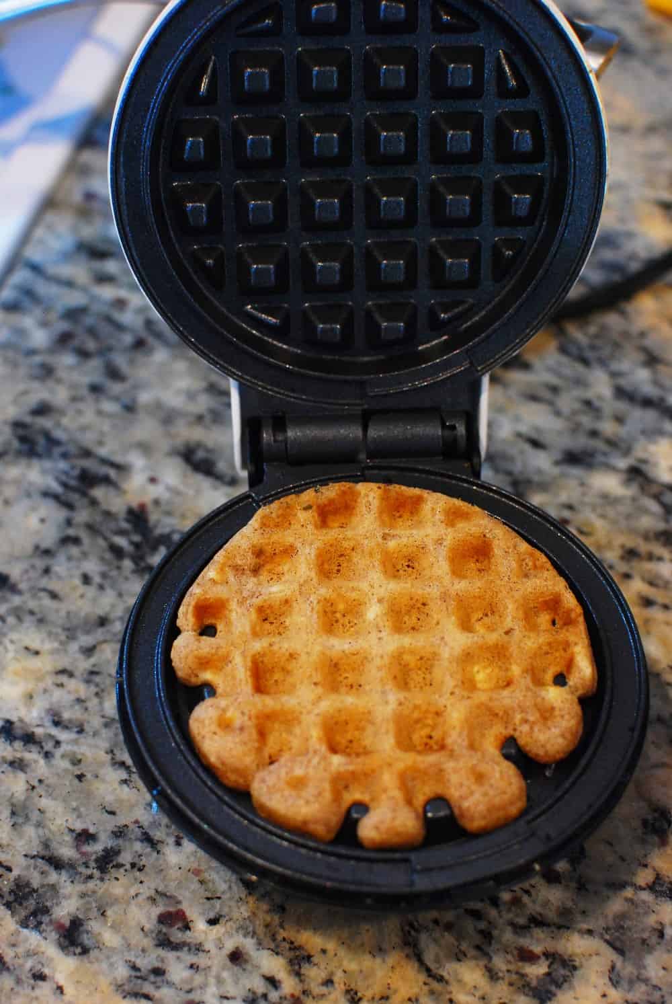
In the comparison between the waffle iron bottom plate near (446, 844) and the hinge near (358, 443), the closer to the camera is the waffle iron bottom plate.
The camera is separated from the golden brown waffle near (380, 661) by 0.369 m.
The depth of the point at (572, 450) is 0.484 m.
